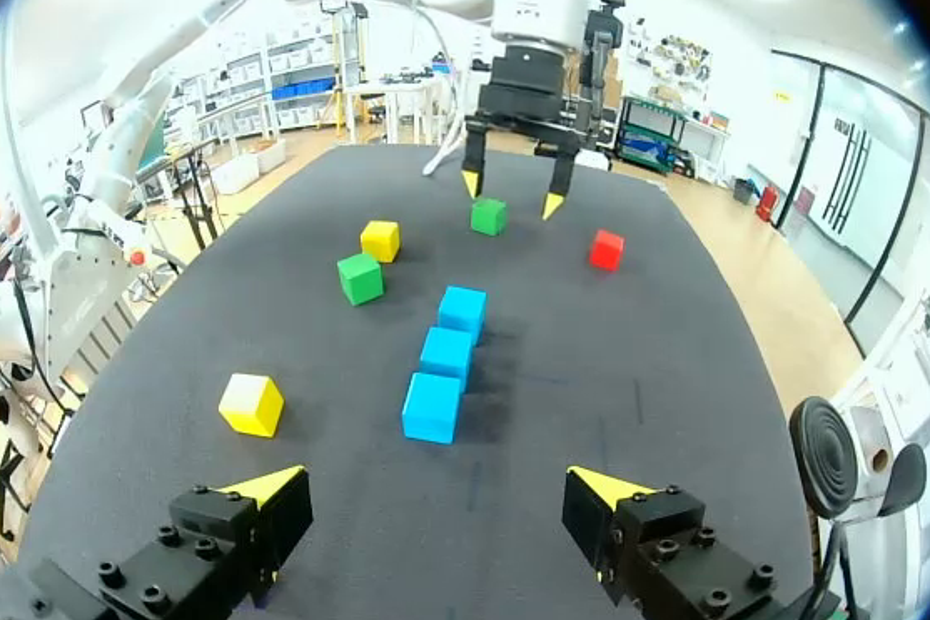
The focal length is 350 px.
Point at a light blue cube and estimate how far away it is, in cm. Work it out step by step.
Location: (433, 398)
Edges: (426, 439), (436, 376)
Span in pixels = √((436 − 426)² + (439 − 376)²) = 64 px
Physical span ≈ 3.8 cm
Depth = focal length × physical span / span in pixels = 350 × 3.8 / 64 = 20.8 cm
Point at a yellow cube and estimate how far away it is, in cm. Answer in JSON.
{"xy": [251, 403], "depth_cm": 19.1}
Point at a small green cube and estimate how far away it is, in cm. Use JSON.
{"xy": [490, 211], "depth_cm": 36.1}
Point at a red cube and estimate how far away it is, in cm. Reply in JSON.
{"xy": [608, 248], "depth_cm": 33.0}
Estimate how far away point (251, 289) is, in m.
0.311
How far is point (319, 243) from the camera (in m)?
0.364
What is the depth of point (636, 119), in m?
2.963
